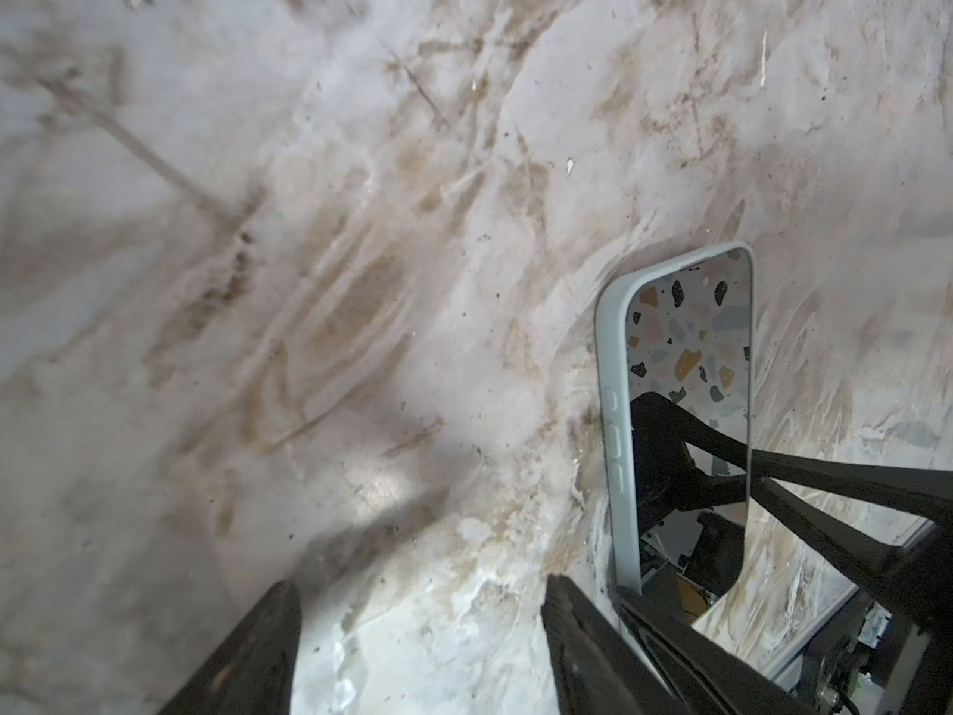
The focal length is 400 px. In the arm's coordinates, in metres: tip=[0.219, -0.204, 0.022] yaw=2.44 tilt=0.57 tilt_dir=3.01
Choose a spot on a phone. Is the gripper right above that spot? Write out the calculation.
Phone: pixel (673, 311)
Going straight down, the gripper lands at: (387, 567)
Gap right in the picture ≈ 0.109 m
Gap up in the picture ≈ 0.063 m
Picture right, in the arm's axes = (cos(yaw), sin(yaw)) = (cos(2.44), sin(2.44)) = (-0.764, 0.645)
Picture up, in the arm's axes = (-sin(yaw), cos(yaw)) = (-0.645, -0.764)
Move = gap right · picture right + gap up · picture up = 0.109 · (-0.764, 0.645) + 0.063 · (-0.645, -0.764) = (-0.124, 0.022) m
Goal = tip + move = (0.219, -0.204) + (-0.124, 0.022) = (0.095, -0.182) m
Distance to move = √((-0.124)² + 0.022²) = 0.126 m
Lined up (within 0.02 m)? 0.126 ≥ 0.02, so no
